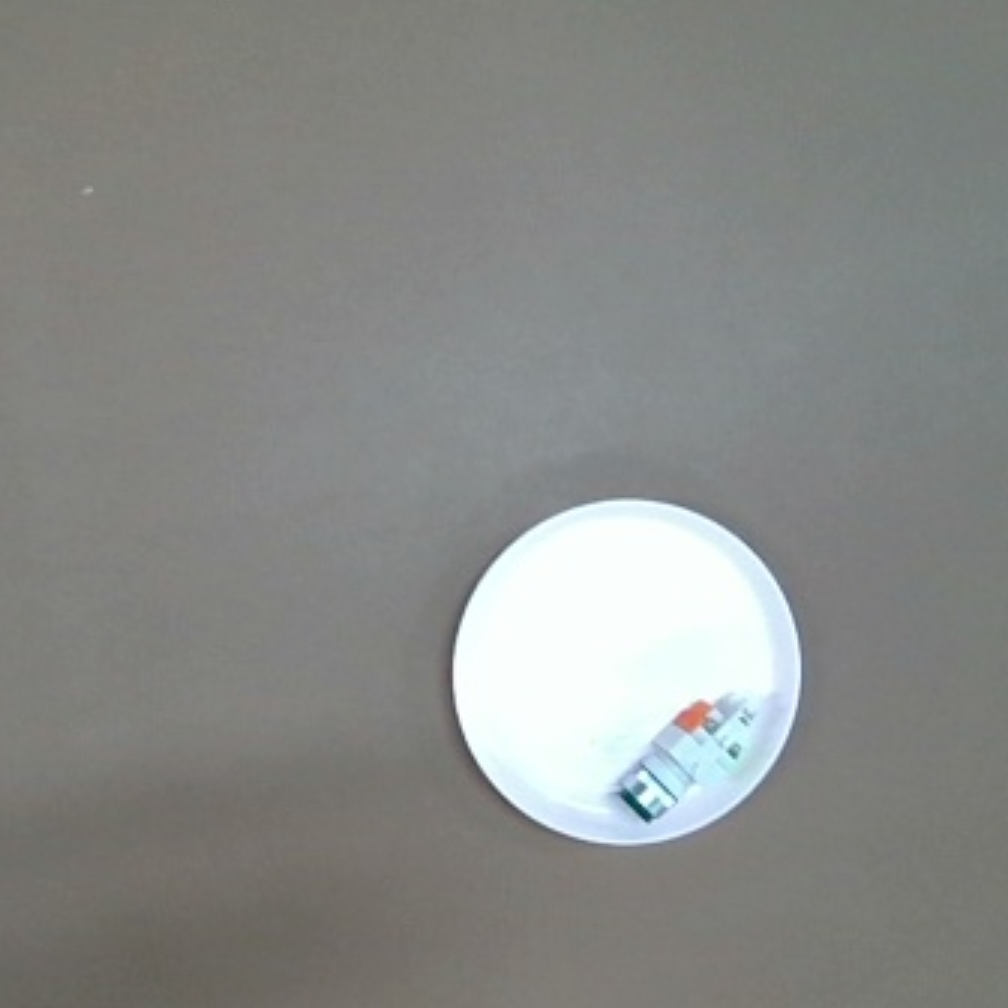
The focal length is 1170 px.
Prompt: width of the pinkish-white plate? Reply in plain English.
Response: Probably around 18.7 centimetres.

